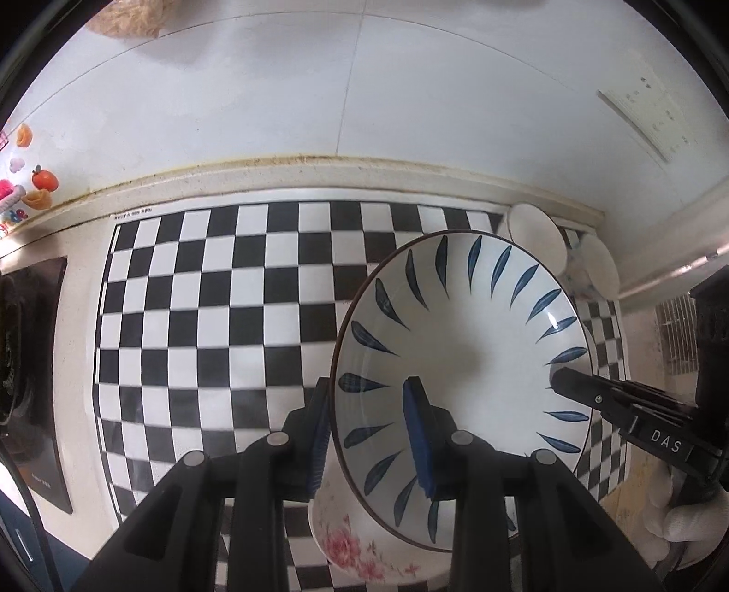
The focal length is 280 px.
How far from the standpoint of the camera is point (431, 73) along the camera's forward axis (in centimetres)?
21.2

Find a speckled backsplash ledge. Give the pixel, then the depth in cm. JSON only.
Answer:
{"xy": [319, 171], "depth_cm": 32.8}

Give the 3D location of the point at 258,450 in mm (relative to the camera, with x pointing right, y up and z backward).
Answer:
(-30, -42, -66)

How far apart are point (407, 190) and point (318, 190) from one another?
0.114 m

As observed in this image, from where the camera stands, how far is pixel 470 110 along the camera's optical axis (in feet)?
0.847

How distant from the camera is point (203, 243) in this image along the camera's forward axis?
0.908ft

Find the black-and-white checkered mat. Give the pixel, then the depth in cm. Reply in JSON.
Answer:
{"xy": [218, 311], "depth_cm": 25.8}

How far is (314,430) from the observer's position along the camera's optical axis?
0.081 m

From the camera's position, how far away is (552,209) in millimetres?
414

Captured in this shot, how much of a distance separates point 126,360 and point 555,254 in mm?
552

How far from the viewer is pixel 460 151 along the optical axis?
32.5 centimetres

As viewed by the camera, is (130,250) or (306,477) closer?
(306,477)

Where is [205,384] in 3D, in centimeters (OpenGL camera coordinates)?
(-15.3, -8.3, -23.2)

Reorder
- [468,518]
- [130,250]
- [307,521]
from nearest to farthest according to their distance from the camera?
1. [468,518]
2. [307,521]
3. [130,250]

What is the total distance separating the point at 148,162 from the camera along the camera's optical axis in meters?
0.257

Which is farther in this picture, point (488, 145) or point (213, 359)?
point (488, 145)

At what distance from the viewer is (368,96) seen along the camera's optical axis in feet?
0.798

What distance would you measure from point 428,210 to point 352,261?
0.419ft

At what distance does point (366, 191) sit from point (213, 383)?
27.7 cm
